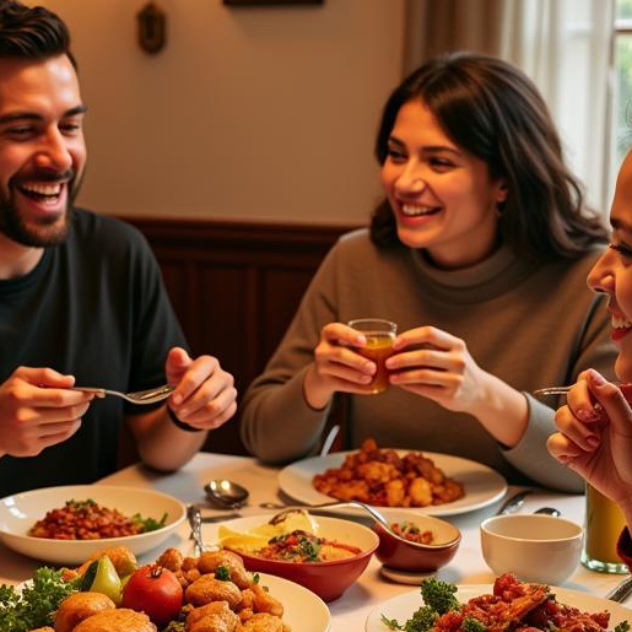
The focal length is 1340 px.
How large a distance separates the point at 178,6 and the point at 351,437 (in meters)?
2.60

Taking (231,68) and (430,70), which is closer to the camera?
(430,70)

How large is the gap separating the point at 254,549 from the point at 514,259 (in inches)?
41.5

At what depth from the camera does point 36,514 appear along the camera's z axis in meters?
2.13

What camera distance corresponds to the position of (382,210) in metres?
2.91

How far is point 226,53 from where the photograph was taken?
4924 mm

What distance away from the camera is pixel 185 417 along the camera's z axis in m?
2.43

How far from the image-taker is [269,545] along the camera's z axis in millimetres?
1912

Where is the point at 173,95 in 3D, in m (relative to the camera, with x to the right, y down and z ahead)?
(-0.54, -0.83, 5.05)

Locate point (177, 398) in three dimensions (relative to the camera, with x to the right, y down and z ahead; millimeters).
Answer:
(-251, 149, 2411)

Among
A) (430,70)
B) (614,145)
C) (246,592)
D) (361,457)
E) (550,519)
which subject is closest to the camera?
(246,592)

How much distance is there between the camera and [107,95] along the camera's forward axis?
516 centimetres

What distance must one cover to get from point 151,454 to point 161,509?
36 cm

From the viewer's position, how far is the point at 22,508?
83.6 inches

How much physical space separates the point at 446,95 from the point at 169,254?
2520 mm

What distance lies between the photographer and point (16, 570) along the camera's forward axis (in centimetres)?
194

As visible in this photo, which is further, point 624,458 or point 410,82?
point 410,82

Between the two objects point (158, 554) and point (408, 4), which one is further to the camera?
point (408, 4)

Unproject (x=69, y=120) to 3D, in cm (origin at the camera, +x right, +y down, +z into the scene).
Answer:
(-50, -40, 269)

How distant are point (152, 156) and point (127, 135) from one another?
5.3 inches

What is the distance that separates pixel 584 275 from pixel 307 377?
1.96 ft

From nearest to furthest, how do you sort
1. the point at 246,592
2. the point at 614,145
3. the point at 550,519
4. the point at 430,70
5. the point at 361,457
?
the point at 246,592
the point at 550,519
the point at 361,457
the point at 430,70
the point at 614,145

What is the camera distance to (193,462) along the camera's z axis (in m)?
2.57
